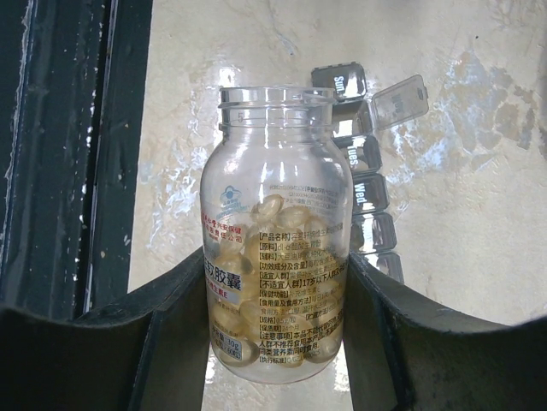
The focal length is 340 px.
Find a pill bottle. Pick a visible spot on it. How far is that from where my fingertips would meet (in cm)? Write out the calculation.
Where the fingertips would meet: pixel (277, 251), depth ≈ 14.9 cm
Pill bottle: pixel (276, 193), depth ≈ 9.4 cm
Forward = object depth − fingertip depth = 9.4 − 14.9 = -5.5 cm
Right of the fingertips ≈ 0.0 cm
Down from the fingertips ≈ -2.3 cm
Total distance = √(forward² + right² + down²) = √((-5.5)² + 0.0² + (-2.3)²) = 6.0 cm
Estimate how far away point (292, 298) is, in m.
0.10
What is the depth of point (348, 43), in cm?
27.5
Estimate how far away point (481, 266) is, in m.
0.25
